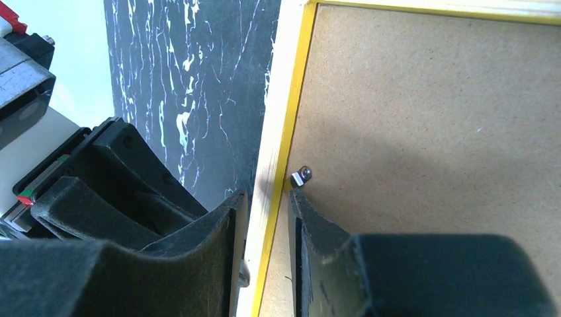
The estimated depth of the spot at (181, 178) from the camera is 11.7 inches.
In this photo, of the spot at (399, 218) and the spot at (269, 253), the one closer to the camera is the spot at (399, 218).
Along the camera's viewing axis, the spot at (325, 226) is 3.7 inches out.
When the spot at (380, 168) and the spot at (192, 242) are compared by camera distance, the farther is the spot at (380, 168).
